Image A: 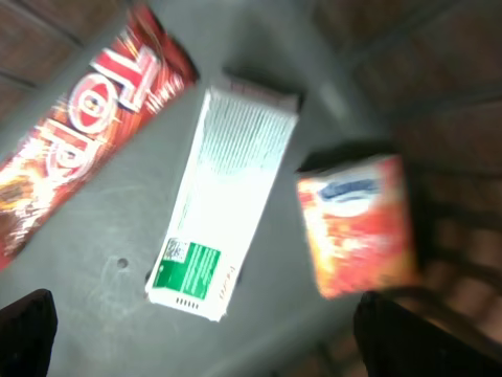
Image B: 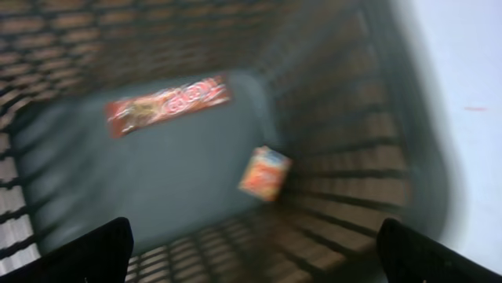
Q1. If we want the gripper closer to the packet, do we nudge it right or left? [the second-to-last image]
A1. left

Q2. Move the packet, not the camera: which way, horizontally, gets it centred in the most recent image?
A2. right

